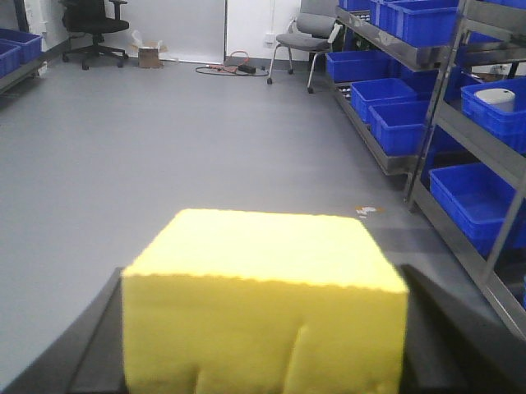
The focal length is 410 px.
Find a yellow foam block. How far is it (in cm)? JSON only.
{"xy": [245, 303], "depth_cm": 7.3}
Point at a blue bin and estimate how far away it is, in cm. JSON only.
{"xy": [475, 197], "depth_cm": 185.3}
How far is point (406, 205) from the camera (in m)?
2.116
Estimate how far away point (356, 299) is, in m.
0.072
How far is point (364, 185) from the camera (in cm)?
228.6
